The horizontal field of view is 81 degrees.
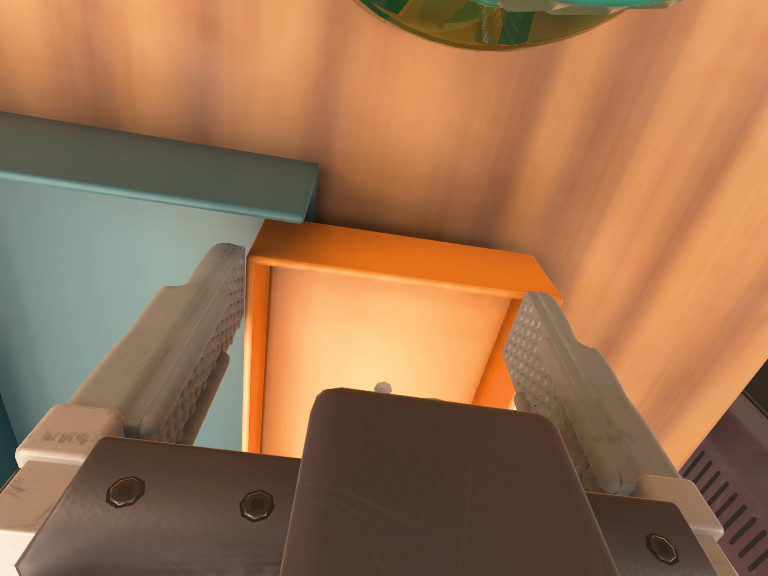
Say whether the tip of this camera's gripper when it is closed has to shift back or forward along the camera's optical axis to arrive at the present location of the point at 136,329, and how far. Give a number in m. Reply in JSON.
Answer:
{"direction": "back", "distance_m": 0.055}

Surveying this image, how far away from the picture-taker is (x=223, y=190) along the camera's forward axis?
0.136m

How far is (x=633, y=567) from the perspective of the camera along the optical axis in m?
0.065

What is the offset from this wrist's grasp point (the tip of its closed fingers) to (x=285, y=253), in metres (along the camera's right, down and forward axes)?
(-0.032, -0.017, -0.008)

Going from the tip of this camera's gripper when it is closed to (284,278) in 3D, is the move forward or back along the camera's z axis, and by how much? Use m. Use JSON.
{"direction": "forward", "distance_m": 0.027}

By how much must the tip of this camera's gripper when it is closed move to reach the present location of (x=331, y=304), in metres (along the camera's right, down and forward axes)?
(-0.022, 0.002, 0.034)

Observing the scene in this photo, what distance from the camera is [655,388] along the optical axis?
0.815 ft

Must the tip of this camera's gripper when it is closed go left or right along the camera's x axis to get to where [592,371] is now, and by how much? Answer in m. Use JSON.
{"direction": "right", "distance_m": 0.056}

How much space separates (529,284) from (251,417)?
124 mm

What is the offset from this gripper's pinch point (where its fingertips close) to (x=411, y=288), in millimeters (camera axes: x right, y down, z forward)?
(12, -5, 32)

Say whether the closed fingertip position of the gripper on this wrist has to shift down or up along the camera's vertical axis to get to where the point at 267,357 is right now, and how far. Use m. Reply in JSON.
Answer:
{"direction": "down", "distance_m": 0.027}

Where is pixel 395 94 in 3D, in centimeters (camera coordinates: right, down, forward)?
(0.4, -7.1, 16.5)

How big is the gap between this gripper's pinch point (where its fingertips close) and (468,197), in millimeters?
62

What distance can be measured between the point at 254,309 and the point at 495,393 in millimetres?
111

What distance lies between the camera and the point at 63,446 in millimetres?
74

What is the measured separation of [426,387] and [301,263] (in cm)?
10.3

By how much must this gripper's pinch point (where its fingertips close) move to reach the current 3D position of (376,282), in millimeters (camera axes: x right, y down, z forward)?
(-3, -7, 29)

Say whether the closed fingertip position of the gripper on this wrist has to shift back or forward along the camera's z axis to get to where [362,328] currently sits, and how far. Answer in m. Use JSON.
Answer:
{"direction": "forward", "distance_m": 0.042}

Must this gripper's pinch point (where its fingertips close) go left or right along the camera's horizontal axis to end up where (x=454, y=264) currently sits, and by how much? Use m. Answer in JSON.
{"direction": "right", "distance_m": 0.027}

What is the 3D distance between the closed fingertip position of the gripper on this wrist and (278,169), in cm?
6.0
